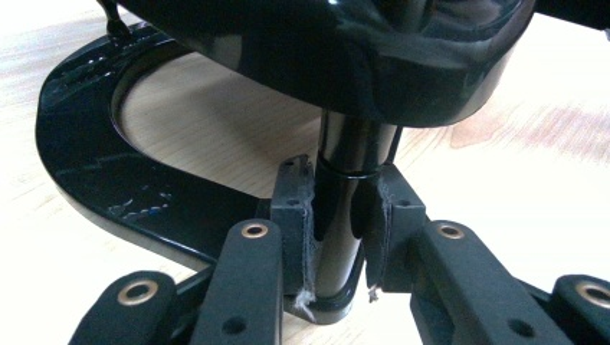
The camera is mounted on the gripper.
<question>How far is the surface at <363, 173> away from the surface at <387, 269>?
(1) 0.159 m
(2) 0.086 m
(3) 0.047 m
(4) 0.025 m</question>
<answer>(4) 0.025 m</answer>
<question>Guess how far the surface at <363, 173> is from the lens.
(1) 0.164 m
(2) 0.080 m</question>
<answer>(2) 0.080 m</answer>
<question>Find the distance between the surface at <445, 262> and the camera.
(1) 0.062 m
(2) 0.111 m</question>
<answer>(1) 0.062 m</answer>
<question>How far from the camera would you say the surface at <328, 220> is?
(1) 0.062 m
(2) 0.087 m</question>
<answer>(2) 0.087 m</answer>
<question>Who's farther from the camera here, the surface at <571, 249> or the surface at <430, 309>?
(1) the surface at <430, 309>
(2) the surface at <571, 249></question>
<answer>(2) the surface at <571, 249></answer>
